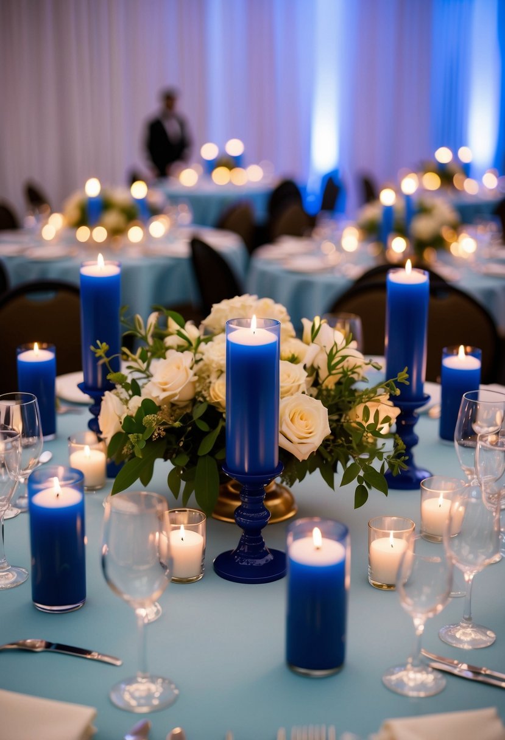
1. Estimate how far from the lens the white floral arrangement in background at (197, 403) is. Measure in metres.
1.811 m.
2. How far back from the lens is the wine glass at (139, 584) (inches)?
57.8 in.
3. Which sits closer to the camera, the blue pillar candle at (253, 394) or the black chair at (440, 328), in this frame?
The blue pillar candle.
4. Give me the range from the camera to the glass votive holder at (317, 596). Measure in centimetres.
150.5 cm.
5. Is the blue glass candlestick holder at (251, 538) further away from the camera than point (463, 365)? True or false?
False.
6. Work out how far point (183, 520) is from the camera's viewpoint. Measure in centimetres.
173.8 cm.
